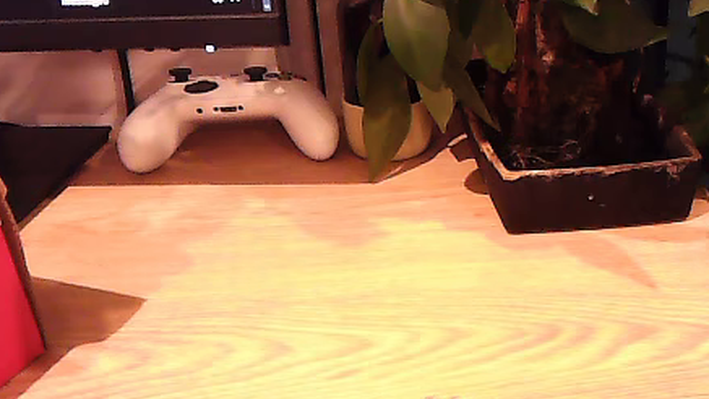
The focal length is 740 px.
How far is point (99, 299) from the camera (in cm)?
40.4
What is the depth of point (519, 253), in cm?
43.1
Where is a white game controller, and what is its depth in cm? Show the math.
Pixel: (158, 125)
Edges: (123, 123), (330, 108)
Size in the image = sqrt((330 - 123)**2 + (123 - 108)**2) = 208 px
True size ~ 14.9 cm
Depth = focal length * true size / size in the image = 740 * 14.9 / 208 = 53.0 cm
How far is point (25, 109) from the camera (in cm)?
60.9
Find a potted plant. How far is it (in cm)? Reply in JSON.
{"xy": [567, 91], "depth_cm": 48.8}
